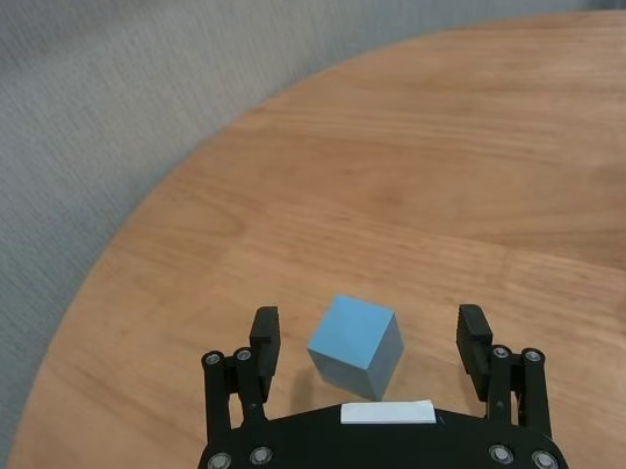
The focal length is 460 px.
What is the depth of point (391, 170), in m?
0.32
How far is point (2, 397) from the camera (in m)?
0.35
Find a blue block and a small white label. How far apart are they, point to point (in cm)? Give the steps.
Blue block: pixel (357, 347), depth ≈ 19.0 cm
Small white label: pixel (380, 411), depth ≈ 11.4 cm
Offset across the image ≈ 1.0 cm
Depth offset = 19.0 - 11.4 = 7.6 cm
Total distance = √(offset across the image² + depth offset²) = √(1.0² + 7.6²) = 7.7 cm
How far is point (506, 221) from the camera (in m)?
0.26
